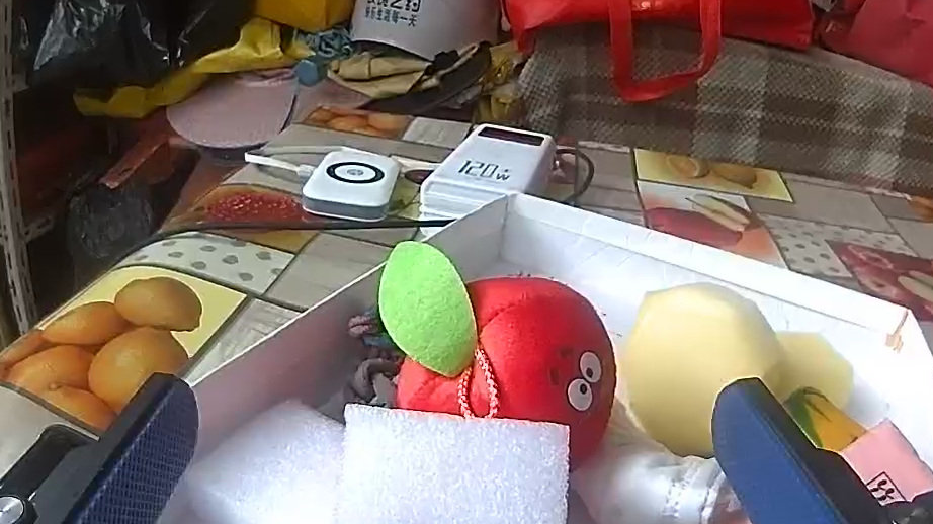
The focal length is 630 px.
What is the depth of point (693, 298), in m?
0.216
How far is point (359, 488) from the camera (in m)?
0.134
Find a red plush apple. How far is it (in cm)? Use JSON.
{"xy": [509, 349], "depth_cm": 16.3}
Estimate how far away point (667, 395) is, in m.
0.217
